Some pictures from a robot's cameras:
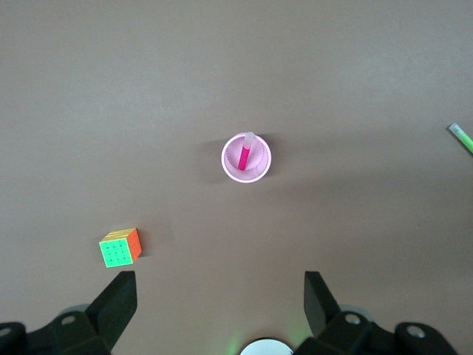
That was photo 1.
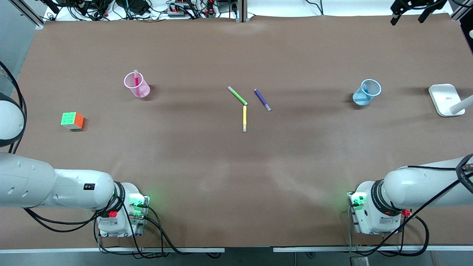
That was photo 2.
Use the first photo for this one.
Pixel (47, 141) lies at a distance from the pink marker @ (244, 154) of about 42.6 cm.
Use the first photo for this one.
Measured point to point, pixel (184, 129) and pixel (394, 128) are 44.4 cm apart.
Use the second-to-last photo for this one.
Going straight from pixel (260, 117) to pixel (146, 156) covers 25.6 cm.
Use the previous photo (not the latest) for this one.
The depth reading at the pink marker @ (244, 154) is 55.7 cm.
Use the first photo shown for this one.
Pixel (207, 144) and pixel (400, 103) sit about 41.3 cm from each other.
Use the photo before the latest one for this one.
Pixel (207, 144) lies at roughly 61.2 cm from the camera.
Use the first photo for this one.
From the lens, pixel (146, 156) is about 61.7 cm away.
